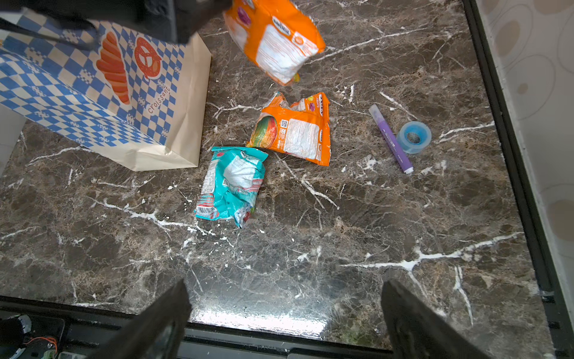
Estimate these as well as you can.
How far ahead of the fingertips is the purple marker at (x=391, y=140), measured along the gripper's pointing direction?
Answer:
Close to 28.2cm.
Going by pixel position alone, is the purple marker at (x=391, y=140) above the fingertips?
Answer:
Yes.
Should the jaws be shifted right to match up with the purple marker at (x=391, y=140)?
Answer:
Yes
